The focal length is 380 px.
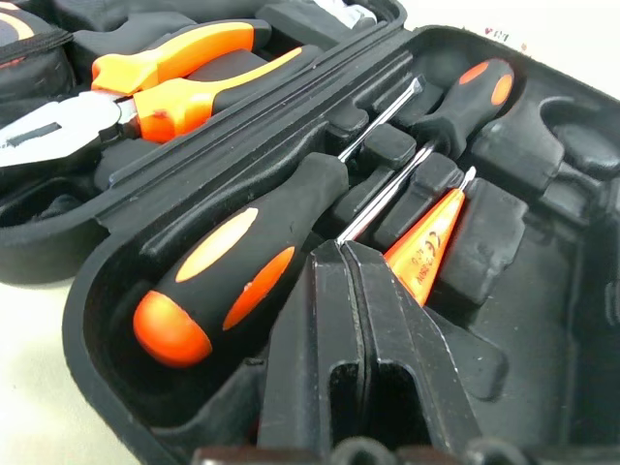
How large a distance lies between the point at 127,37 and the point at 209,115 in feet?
0.196

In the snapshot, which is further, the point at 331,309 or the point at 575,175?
the point at 575,175

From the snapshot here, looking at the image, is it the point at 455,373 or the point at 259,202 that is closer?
the point at 455,373

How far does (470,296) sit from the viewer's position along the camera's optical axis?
115mm

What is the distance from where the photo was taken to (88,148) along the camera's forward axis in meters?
0.113

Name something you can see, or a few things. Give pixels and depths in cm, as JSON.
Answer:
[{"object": "slim orange tester screwdriver", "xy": [428, 244], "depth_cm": 11.7}]

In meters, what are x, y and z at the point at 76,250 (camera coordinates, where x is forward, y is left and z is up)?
(0.098, 0.060, -0.004)

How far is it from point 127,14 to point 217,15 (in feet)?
0.143

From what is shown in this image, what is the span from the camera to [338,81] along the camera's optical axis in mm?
155

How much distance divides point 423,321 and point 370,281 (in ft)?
0.040

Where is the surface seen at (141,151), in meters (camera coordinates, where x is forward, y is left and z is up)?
(0.118, 0.052, 0.026)

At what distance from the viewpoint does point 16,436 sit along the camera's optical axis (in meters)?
0.084

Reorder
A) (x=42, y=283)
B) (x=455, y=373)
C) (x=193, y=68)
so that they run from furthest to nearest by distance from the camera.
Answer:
(x=193, y=68) → (x=42, y=283) → (x=455, y=373)

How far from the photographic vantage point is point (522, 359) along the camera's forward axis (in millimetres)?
117

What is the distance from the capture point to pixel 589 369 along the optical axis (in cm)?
11.2

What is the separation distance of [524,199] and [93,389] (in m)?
0.163

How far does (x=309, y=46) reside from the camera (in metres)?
0.175

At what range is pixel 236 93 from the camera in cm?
13.9
